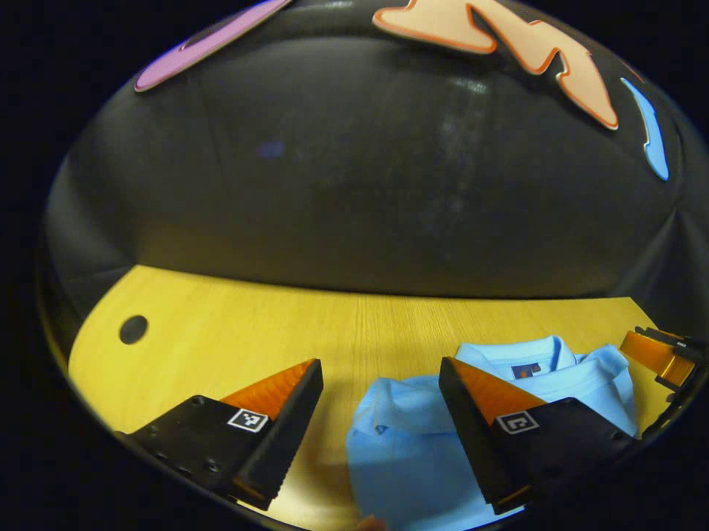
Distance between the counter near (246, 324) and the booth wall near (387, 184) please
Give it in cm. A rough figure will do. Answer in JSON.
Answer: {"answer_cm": 19}
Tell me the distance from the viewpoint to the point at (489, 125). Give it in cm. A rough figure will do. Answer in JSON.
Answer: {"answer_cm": 14}
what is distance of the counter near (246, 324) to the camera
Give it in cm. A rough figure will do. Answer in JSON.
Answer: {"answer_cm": 20}
